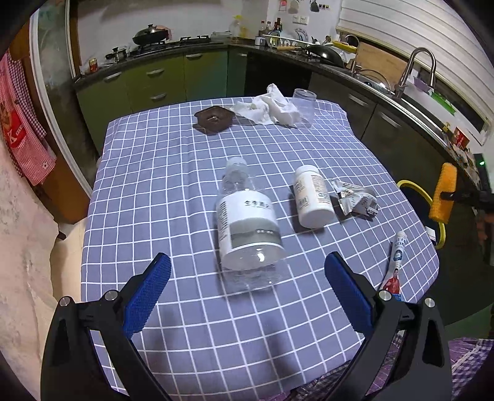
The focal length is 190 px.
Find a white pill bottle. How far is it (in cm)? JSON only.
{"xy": [312, 197], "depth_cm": 22.0}
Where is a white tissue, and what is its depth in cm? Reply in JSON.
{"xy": [272, 106], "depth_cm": 39.7}
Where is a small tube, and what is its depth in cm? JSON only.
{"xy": [395, 262], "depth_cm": 18.6}
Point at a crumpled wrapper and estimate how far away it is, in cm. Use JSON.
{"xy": [355, 200], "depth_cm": 23.7}
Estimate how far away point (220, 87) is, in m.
1.448
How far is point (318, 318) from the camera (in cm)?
17.1
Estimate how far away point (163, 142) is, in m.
0.342
